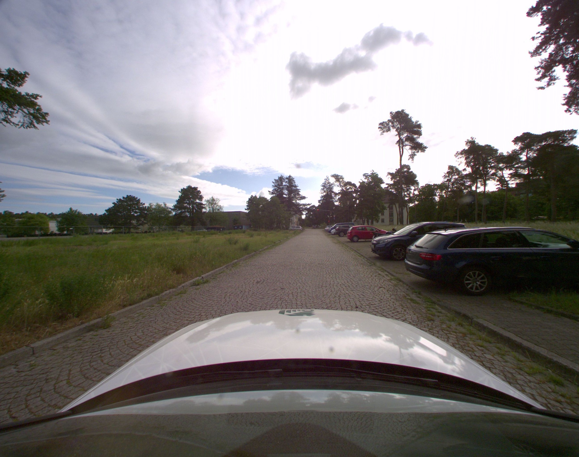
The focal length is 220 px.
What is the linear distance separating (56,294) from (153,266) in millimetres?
2609

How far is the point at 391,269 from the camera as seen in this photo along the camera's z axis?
7.52 metres

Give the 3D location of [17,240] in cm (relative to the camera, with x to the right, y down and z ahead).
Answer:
(-2645, 124, 2074)

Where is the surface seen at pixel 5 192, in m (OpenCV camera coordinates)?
(-24.86, -3.00, 18.69)

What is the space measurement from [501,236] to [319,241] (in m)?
15.7

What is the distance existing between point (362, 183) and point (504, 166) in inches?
1220

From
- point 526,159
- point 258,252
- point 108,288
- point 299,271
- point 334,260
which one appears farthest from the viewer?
point 526,159

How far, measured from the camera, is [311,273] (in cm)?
701

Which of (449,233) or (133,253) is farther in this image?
(133,253)

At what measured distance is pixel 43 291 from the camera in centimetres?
442

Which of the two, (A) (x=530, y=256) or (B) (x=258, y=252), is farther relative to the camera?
(B) (x=258, y=252)

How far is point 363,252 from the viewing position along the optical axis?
11854 millimetres

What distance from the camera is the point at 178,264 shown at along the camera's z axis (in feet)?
24.0

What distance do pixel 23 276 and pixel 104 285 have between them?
224 centimetres

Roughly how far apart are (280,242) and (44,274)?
1690 centimetres

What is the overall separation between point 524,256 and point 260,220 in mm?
57959

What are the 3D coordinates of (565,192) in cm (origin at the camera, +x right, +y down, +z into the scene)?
(5036, -627, 4008)

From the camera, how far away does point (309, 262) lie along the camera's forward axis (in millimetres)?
8847

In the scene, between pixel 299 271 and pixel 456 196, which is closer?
pixel 299 271

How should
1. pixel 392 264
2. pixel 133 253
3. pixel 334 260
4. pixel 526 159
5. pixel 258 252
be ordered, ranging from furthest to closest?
pixel 526 159 → pixel 258 252 → pixel 133 253 → pixel 334 260 → pixel 392 264

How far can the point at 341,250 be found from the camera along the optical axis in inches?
511

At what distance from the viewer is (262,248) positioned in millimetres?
15002

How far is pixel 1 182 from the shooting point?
60.9 feet
